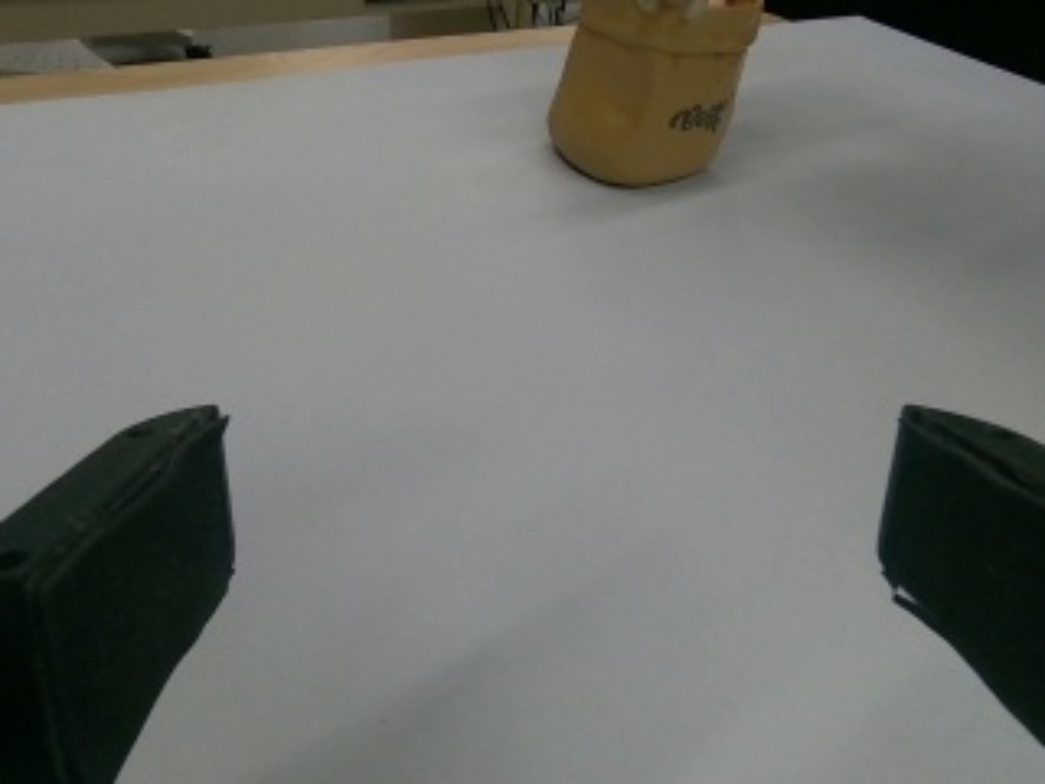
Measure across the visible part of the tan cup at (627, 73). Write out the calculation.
Real span ≈ 7.6 cm
Edges: (569, 56), (732, 106)
Span in the image = √((732 - 569)² + (106 - 56)²) = 170 px
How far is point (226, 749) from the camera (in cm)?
13.1
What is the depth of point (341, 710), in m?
0.138
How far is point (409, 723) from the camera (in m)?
0.138
